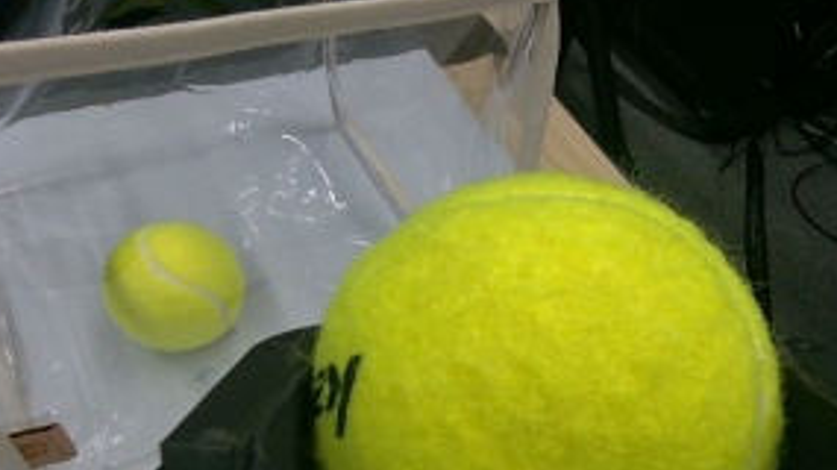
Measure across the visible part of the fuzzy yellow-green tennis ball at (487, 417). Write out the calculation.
Physical span ≈ 6.0 cm
Edge pixels: (319, 434), (780, 388)
Span in the image = sqrt((780 - 319)^2 + (434 - 388)^2) = 463 px
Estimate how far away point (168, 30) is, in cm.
16.7
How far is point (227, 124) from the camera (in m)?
0.44
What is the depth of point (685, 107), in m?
1.62
